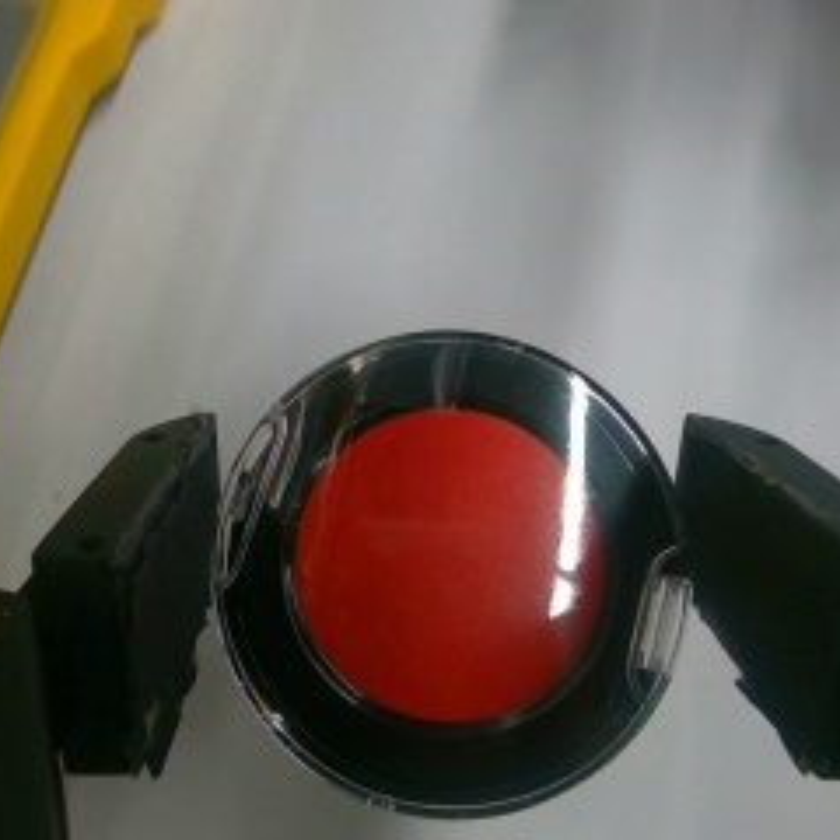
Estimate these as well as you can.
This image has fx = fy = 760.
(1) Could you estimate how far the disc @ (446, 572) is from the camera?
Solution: Depth: 3.3 inches.
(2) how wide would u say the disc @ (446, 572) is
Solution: Maybe 1.3 inches.
